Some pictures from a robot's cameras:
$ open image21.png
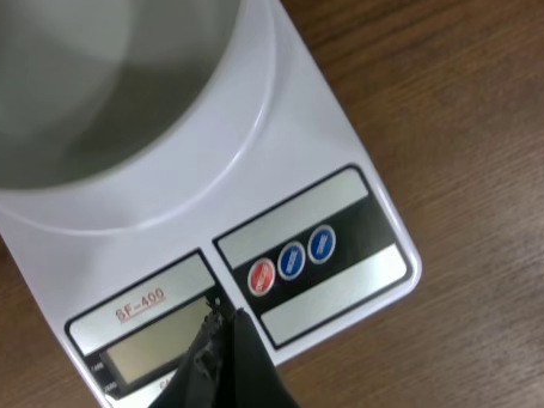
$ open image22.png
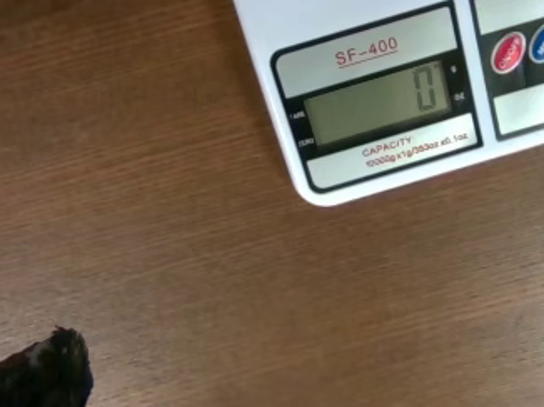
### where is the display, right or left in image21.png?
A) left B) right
A

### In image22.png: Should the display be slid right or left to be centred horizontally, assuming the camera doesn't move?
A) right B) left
B

